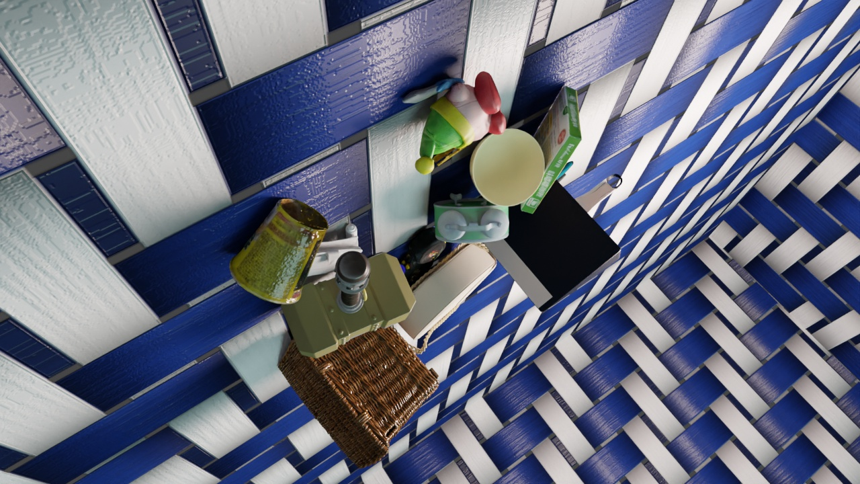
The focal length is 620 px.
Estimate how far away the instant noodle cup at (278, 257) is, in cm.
77.3
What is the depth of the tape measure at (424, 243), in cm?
109.9
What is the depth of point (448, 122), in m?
0.743
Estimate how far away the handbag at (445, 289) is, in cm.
120.8
